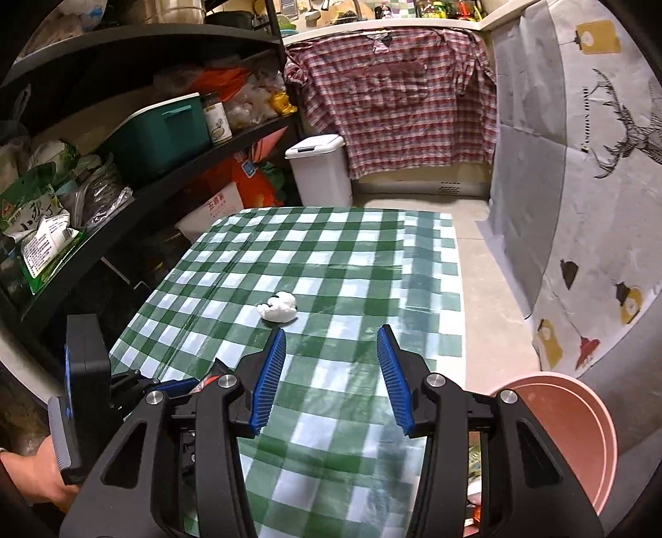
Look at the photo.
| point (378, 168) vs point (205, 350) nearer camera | Point (205, 350) |
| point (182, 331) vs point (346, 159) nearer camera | Point (182, 331) |
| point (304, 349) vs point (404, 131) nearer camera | Point (304, 349) |
